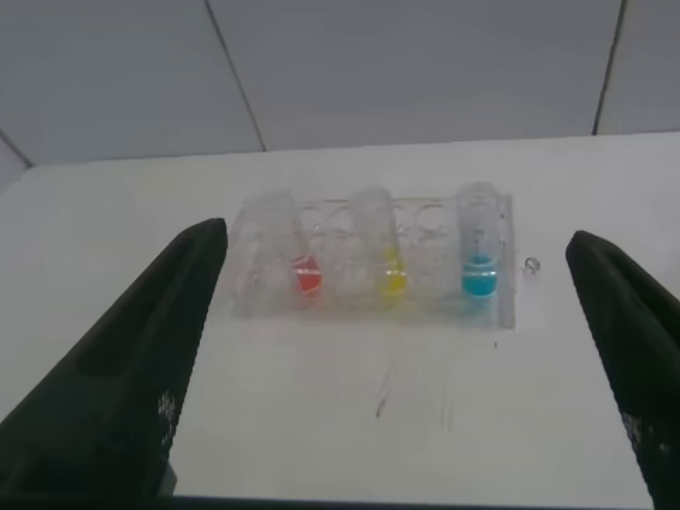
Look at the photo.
Along the camera's viewing axis, the surface at 288,441 is 350 mm out.
The range from the camera to the surface at 405,259 is 443 mm.
Along the camera's viewing axis, the surface at 615,98 is 467 mm out.
Looking through the camera, the surface at 398,97 is about 516 mm away.
Comparing the surface at 608,489 with the surface at 459,349, the nearer to the camera is the surface at 608,489.
The surface at 190,438 has a depth from the camera of 370 mm.
Between the surface at 398,97 and the surface at 459,349, the distance is 295 mm.
Going straight from the surface at 615,98 to the surface at 608,489 covers 381 mm.
